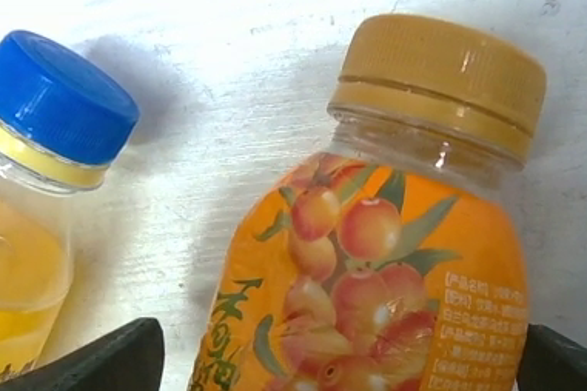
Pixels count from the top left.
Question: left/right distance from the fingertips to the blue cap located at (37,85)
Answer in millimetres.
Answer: Best guess: 56mm to the left.

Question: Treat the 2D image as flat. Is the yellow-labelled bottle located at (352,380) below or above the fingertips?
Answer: The yellow-labelled bottle located at (352,380) appears below the fingertips in the 2D image.

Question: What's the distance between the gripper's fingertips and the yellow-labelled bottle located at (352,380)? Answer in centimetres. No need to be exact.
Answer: approx 5cm

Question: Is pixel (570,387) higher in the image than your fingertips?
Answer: No.

